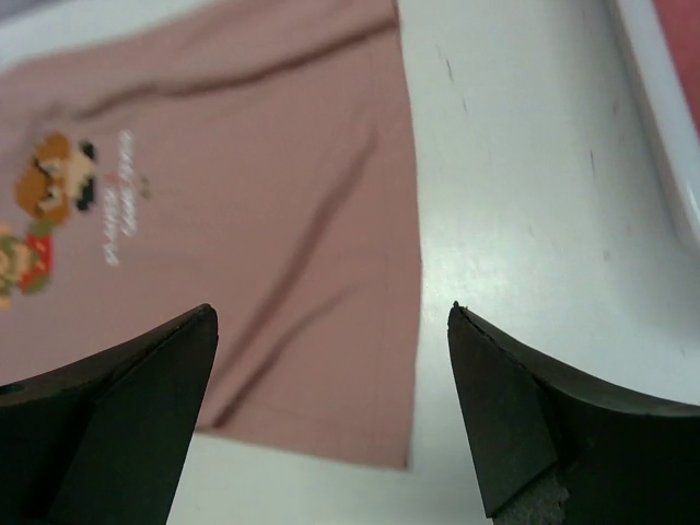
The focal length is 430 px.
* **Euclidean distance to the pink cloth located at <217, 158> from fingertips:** 305 millimeters
